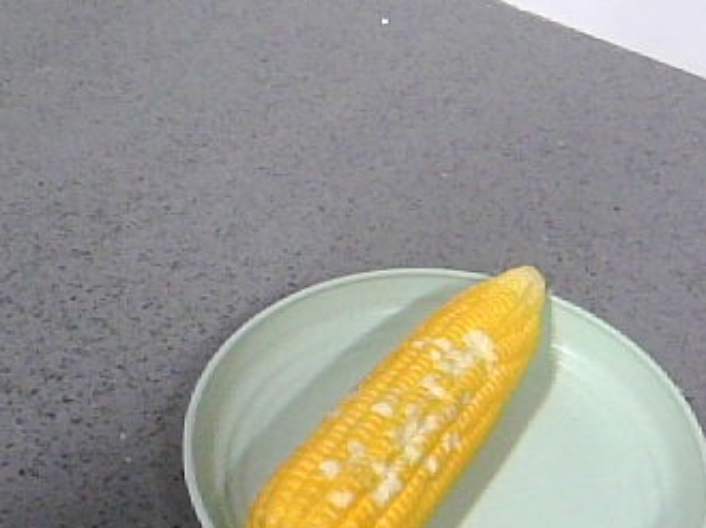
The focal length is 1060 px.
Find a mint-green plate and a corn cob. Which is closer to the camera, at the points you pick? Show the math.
Mint-green plate: pixel (591, 477), depth ≈ 42.3 cm
Corn cob: pixel (333, 522), depth ≈ 33.4 cm
Compare the depths: 33.4 < 42.3
Closer to the camera: corn cob
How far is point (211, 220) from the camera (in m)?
0.509
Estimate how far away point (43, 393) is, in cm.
41.4
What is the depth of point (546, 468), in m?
0.423
